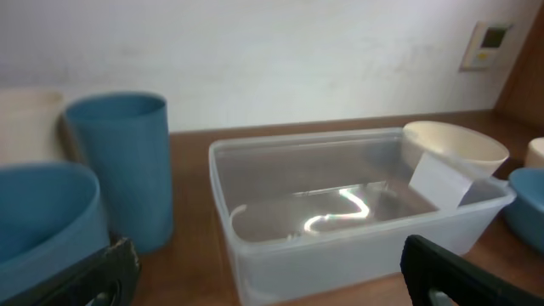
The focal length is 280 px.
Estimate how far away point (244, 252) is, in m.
0.21
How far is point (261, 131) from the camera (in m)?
0.65
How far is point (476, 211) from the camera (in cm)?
28.0
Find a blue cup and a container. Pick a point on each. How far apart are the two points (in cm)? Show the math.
Blue cup: at (117, 123), depth ~ 23.1 cm
Container: at (321, 208), depth ~ 41.0 cm
Offset across the image ~ 22.9 cm
Depth offset = 41.0 - 23.1 = 17.9 cm
Distance = sqrt(offset across the image**2 + depth offset**2) = sqrt(22.9**2 + 17.9**2) = 29.1 cm
